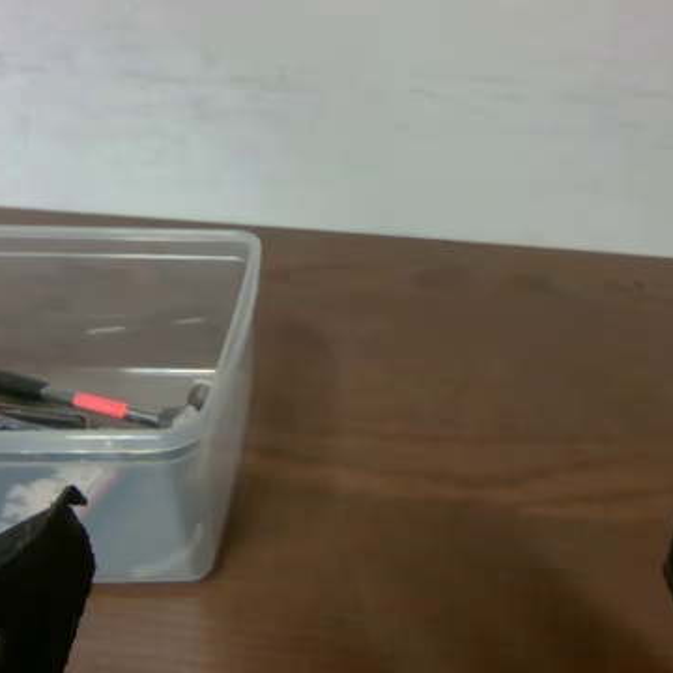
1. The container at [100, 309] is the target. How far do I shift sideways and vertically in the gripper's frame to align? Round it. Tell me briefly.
It's 17 centimetres to the left and 7 centimetres down.
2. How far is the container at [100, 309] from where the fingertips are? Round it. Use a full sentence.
The straight-line distance between the gripper tips and the container at [100, 309] is 33 centimetres.
